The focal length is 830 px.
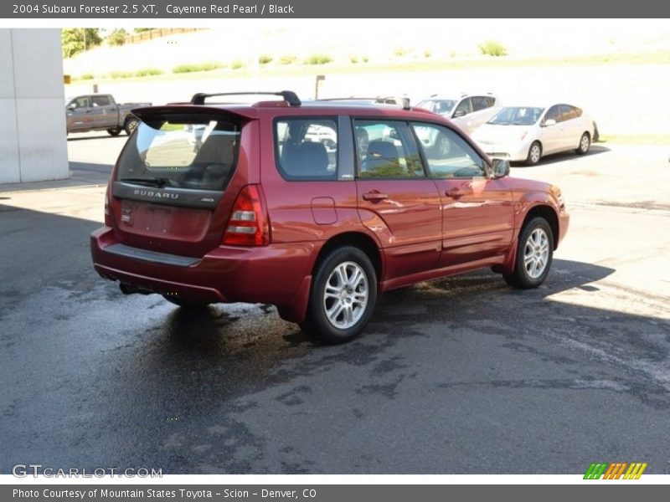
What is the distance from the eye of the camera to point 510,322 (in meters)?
6.93

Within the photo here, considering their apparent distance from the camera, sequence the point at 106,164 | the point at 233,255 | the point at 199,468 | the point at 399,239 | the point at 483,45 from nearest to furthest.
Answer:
1. the point at 199,468
2. the point at 233,255
3. the point at 399,239
4. the point at 106,164
5. the point at 483,45

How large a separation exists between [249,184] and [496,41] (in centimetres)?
5181

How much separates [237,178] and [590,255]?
5.65 m

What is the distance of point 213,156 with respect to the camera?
19.3 feet

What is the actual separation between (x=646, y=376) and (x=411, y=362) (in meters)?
1.58

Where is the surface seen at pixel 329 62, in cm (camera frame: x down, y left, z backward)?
(-1300, 37, -5741)

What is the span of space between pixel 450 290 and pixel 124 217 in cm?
329

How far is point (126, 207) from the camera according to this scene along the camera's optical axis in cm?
629

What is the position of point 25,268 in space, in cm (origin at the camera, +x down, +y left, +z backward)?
(19, 334, -902)

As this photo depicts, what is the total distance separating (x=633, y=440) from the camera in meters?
4.58

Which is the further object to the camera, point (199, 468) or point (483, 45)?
point (483, 45)

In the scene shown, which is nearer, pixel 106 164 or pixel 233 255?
pixel 233 255

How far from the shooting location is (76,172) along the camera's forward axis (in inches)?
791

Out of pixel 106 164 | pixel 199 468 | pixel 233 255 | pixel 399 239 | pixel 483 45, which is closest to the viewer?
pixel 199 468

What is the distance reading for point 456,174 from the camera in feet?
23.8

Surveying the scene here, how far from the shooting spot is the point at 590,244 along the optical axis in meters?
10.7

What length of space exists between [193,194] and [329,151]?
111 centimetres

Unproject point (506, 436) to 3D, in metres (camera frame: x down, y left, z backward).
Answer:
(1.03, -0.95, -4.61)

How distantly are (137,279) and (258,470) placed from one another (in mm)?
2333

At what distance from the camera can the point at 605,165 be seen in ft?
71.1

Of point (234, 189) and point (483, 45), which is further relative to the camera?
point (483, 45)

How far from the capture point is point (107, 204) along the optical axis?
21.6 feet
